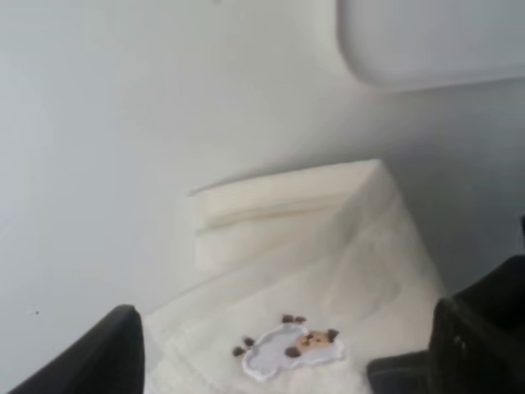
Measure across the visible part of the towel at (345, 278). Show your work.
Real span ≈ 15.5 cm
Endpoints: (180, 295), (435, 270)
Span in pixels = √((435 − 180)² + (295 − 270)²) = 256 px
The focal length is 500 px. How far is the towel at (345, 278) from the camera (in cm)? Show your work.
Distance = focal length × real span ÷ span in pixels = 500 × 15.5 ÷ 256 = 30.3 cm
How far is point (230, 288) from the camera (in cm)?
29.2
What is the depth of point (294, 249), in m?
0.291
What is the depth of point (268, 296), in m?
0.297
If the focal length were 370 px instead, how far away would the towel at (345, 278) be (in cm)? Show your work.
Distance = focal length × real span ÷ span in pixels = 370 × 15.5 ÷ 256 = 22.4 cm
